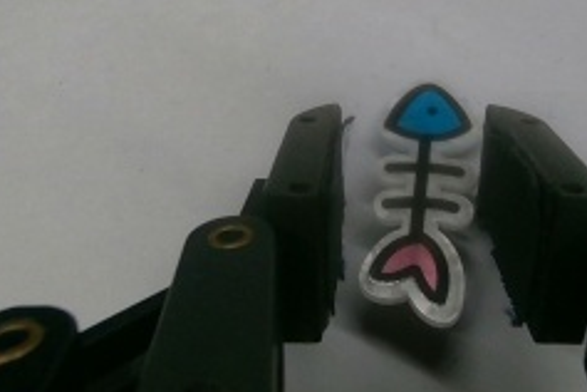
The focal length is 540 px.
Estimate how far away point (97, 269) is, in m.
0.10
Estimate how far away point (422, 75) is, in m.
0.12
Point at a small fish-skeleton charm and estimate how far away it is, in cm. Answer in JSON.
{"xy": [412, 264], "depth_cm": 8.4}
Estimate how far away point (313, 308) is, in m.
0.07
